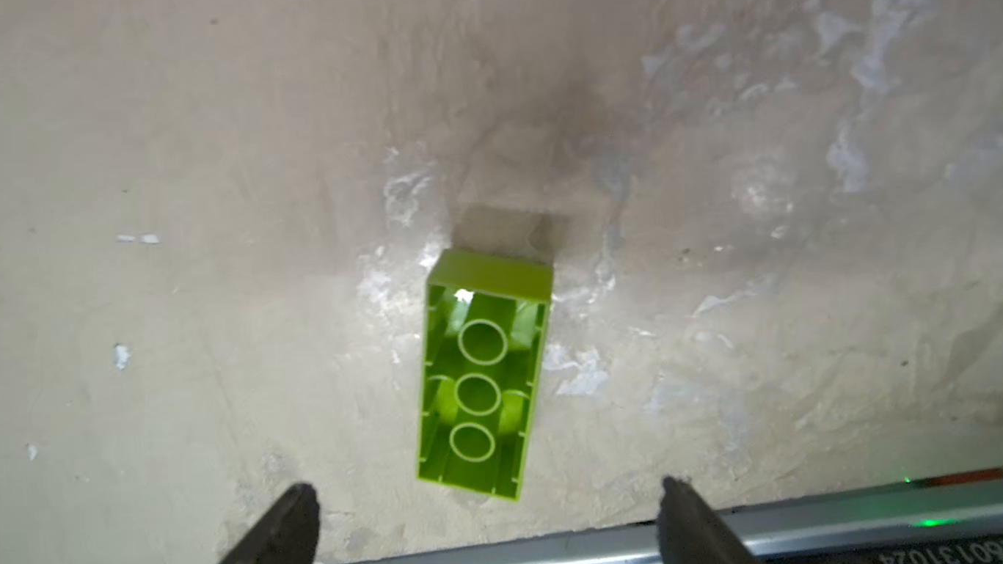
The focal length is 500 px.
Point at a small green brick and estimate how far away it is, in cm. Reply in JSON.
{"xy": [489, 295], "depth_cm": 12.3}
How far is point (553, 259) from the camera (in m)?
0.141
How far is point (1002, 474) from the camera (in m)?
0.147
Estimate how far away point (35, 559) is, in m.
0.240
